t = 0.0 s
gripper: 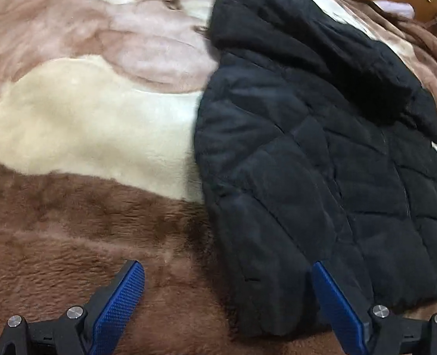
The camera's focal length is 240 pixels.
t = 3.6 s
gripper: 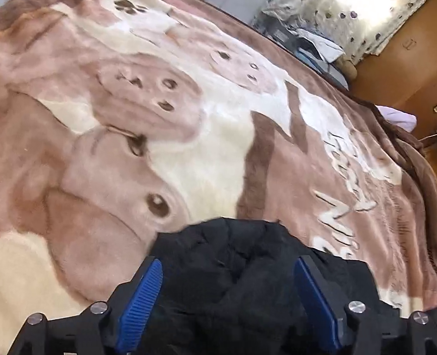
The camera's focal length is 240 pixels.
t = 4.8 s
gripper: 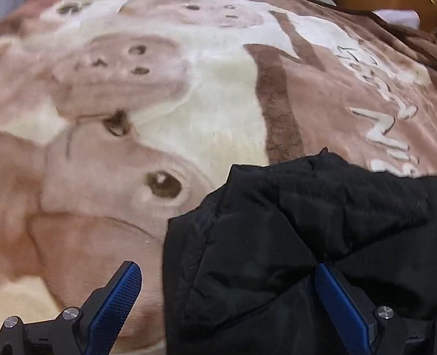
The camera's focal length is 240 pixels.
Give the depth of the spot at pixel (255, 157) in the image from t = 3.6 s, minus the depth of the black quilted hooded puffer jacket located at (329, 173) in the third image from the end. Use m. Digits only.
0.273

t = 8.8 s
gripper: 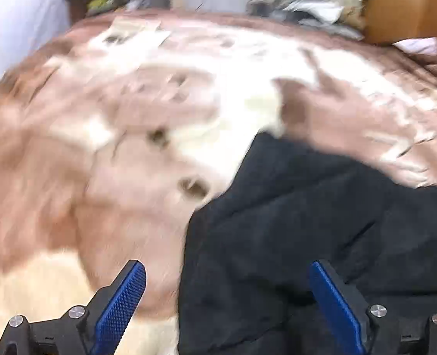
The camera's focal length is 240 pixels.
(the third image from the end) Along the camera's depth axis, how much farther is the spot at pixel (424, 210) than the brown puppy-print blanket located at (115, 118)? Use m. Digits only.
0.303

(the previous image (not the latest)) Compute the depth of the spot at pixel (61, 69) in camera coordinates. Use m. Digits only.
0.307

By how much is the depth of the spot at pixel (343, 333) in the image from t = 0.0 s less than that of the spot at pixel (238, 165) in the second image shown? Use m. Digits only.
0.383

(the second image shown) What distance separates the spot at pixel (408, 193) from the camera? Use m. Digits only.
0.711

